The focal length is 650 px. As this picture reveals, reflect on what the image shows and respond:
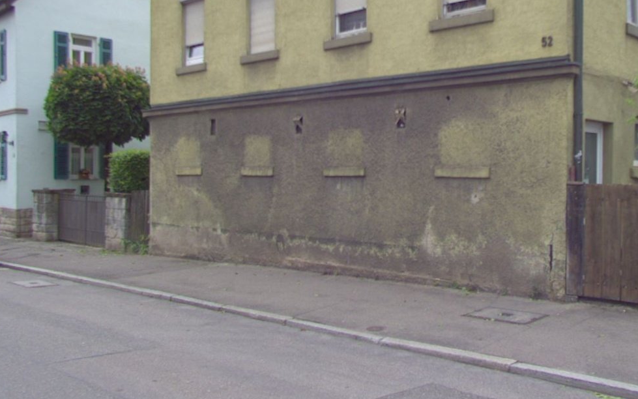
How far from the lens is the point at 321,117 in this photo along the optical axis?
10716 millimetres

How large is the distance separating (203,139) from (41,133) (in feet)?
31.2

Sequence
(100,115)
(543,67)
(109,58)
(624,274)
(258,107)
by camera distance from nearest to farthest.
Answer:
1. (624,274)
2. (543,67)
3. (258,107)
4. (100,115)
5. (109,58)

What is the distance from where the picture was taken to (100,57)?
21.5 metres

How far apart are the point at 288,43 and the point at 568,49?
5192 mm

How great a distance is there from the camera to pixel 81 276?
12.0 meters

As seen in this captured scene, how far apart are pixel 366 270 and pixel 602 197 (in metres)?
3.87

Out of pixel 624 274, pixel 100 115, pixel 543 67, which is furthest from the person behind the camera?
pixel 100 115

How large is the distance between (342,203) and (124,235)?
7287mm

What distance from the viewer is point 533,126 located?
317 inches

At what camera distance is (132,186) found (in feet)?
52.4

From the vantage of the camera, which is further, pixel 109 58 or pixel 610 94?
pixel 109 58

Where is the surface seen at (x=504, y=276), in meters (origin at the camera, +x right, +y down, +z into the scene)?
(2.45, 0.99, 8.45)

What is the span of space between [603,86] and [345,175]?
4.07 m

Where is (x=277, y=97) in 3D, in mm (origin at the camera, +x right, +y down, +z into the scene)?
(-706, -1732, 11395)

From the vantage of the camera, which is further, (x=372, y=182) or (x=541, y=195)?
(x=372, y=182)

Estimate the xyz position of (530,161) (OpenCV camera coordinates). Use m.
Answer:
(2.70, -0.47, 8.11)

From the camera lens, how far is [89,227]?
17.5 m

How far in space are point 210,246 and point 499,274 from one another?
6.37 meters

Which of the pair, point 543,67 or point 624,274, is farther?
point 543,67

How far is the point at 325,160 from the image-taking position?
10738 mm

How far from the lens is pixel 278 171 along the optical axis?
1155cm

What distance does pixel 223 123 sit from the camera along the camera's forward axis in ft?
41.5
